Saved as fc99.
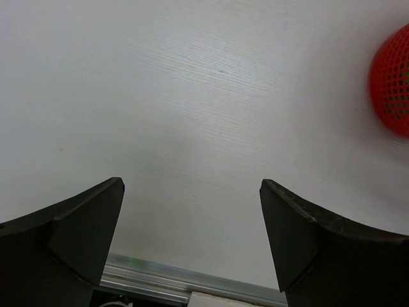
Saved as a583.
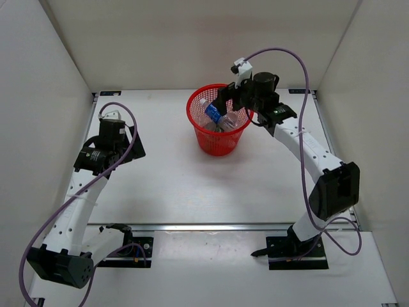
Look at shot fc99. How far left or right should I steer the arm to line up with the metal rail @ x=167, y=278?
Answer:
left 4.4 centimeters
